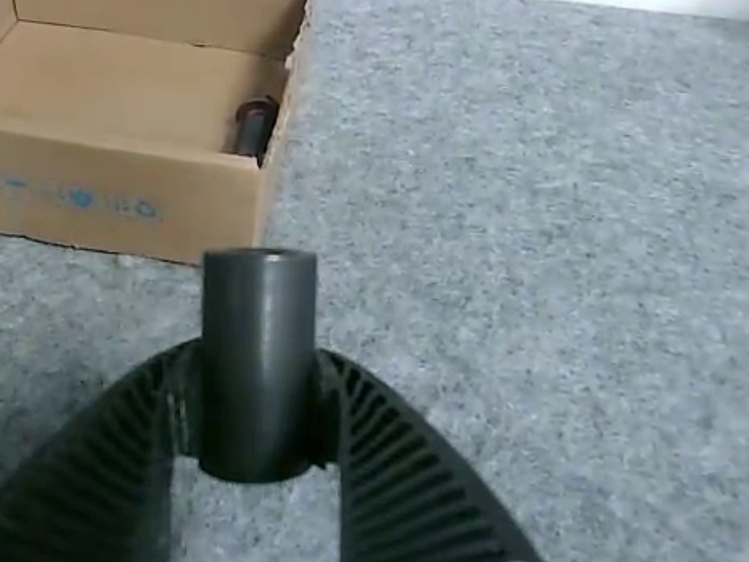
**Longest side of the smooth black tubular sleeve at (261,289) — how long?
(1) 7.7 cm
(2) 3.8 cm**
(2)

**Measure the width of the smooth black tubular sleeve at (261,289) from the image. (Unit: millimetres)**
19 mm.

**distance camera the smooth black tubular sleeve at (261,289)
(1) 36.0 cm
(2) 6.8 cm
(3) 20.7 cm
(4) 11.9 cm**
(4)

